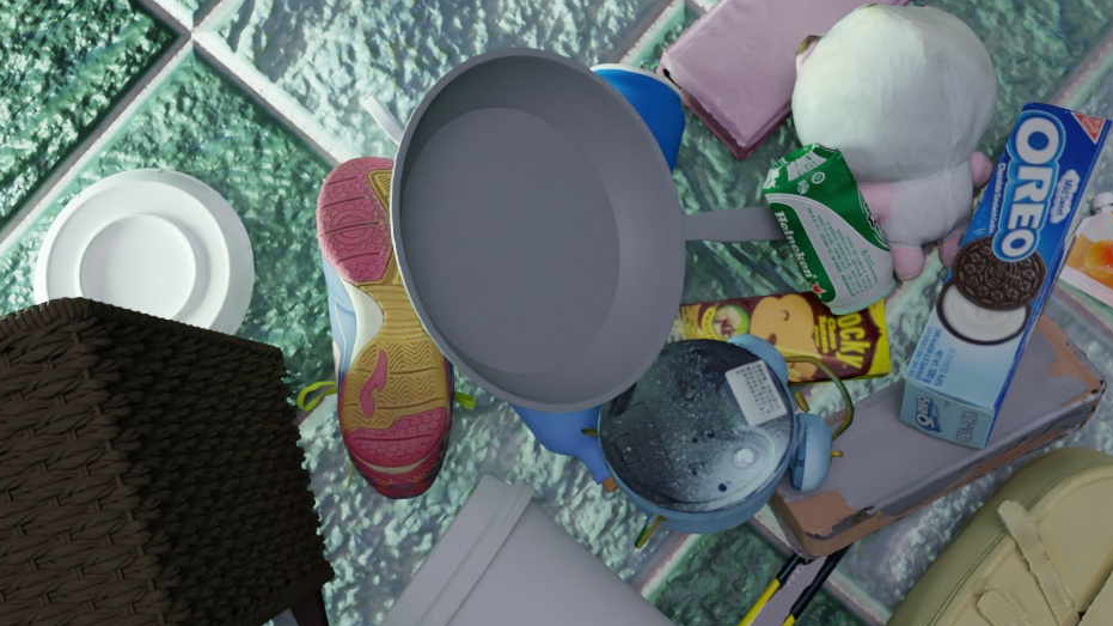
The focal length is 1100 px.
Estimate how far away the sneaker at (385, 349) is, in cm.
72.7
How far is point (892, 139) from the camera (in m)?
0.66
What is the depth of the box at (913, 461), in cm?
69.8
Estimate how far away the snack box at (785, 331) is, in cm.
73.2
